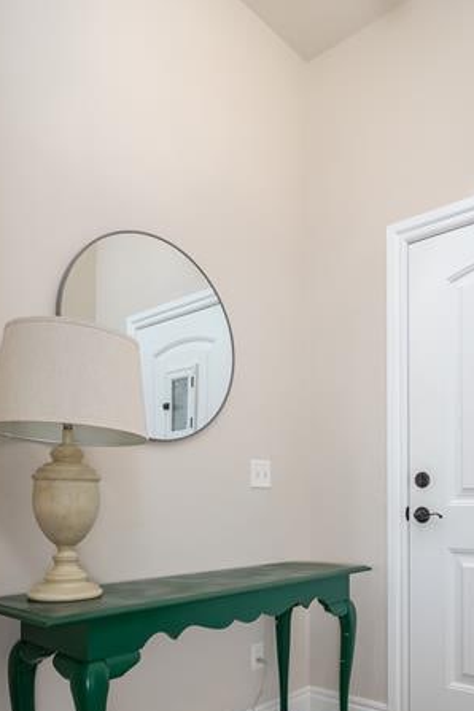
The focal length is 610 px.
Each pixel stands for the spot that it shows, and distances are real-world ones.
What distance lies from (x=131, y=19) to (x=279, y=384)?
55.6 inches

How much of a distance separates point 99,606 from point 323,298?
1.75 m

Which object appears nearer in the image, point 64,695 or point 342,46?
point 64,695

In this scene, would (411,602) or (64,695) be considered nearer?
(64,695)

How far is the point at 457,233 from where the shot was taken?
7.78ft

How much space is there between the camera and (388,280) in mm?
2522

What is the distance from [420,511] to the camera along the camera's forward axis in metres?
2.27

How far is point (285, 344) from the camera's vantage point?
2714 mm

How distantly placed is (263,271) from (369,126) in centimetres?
78

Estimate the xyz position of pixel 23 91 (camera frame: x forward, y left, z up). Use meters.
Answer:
(1.93, 0.61, 0.75)

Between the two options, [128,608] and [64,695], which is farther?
[64,695]

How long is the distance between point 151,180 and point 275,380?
93 centimetres

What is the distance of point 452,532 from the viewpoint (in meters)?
2.19

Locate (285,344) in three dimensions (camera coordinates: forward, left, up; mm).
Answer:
(2714, -217, 39)

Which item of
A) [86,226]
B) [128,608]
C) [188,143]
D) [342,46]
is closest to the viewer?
[128,608]

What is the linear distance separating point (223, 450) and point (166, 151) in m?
1.10

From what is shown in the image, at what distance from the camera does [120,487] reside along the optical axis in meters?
1.94

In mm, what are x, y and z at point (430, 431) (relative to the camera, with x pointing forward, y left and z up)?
(2312, -750, -299)

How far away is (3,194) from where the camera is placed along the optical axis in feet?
6.03

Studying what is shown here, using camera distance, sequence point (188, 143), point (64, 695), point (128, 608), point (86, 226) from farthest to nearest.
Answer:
point (188, 143) > point (86, 226) > point (64, 695) > point (128, 608)

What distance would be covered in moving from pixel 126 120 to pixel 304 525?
5.63 feet

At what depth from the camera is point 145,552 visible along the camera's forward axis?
1.99 metres

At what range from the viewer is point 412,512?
2303 mm
